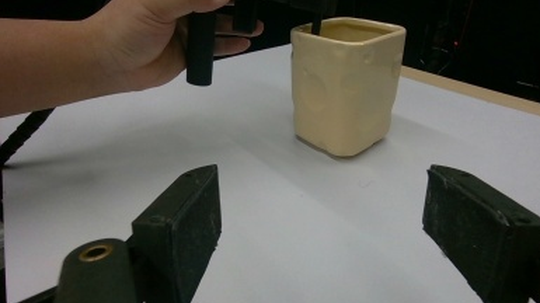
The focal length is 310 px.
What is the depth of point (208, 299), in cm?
17.9
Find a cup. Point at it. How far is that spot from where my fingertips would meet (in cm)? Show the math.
Where the fingertips would meet: at (320, 182), depth ≈ 11.2 cm
Cup: at (348, 59), depth ≈ 23.2 cm
Forward = object depth - fingertip depth = 23.2 - 11.2 = 12.0 cm
Right of the fingertips ≈ 3.1 cm
Down from the fingertips ≈ -8.7 cm
Straight-line distance = sqrt(forward^2 + right^2 + down^2) = sqrt(12.0^2 + 3.1^2 + (-8.7)^2) = 15.1 cm
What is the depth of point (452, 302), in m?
0.173
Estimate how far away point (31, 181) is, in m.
0.277
